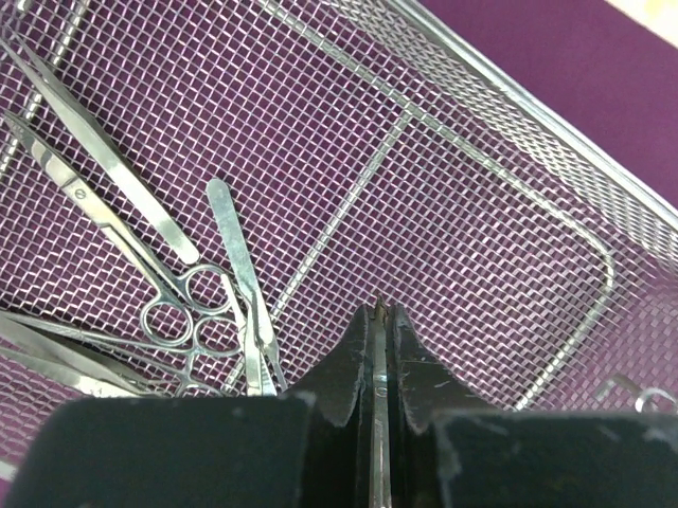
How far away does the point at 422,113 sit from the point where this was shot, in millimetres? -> 229
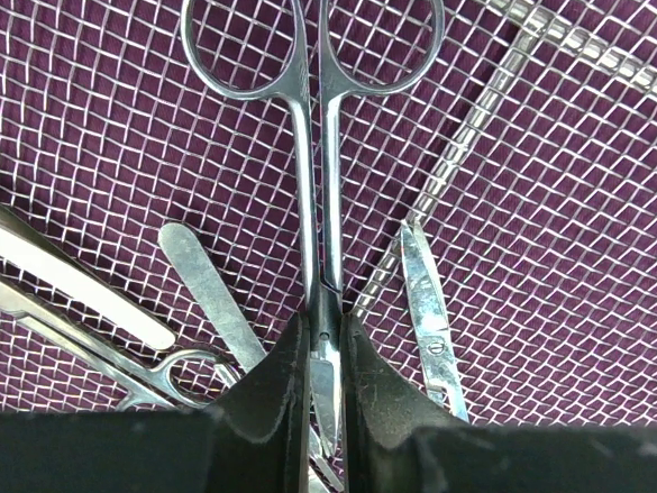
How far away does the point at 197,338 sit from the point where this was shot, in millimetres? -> 159
